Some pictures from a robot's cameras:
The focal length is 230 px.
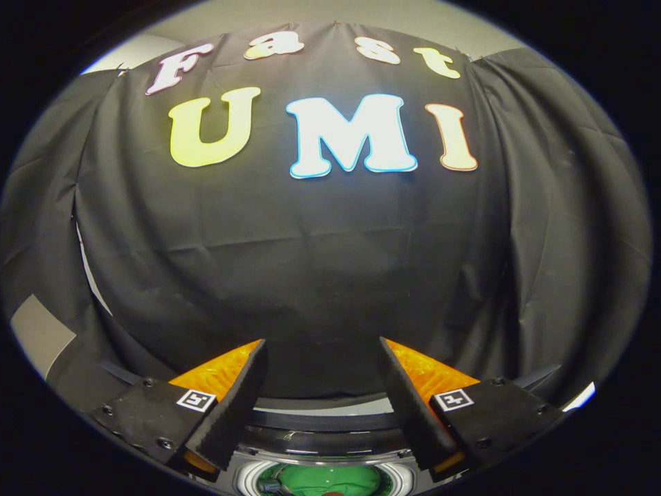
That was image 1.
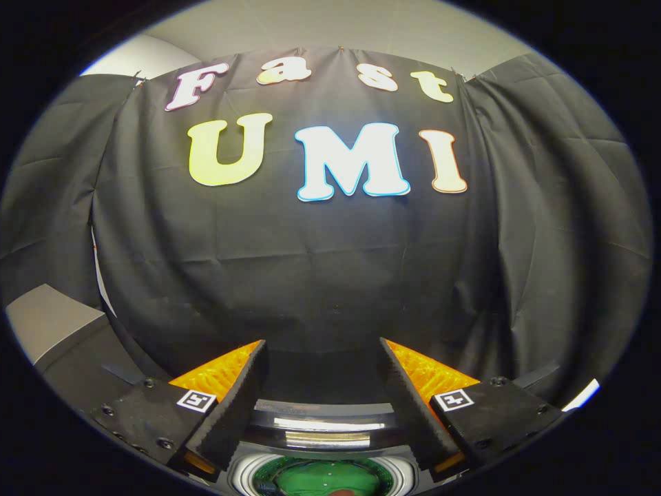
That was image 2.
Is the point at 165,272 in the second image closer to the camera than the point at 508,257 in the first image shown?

no

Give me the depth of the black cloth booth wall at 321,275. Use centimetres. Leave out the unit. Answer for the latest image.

70

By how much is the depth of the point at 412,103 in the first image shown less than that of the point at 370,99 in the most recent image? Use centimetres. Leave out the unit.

11

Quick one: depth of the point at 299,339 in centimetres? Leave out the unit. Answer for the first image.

69

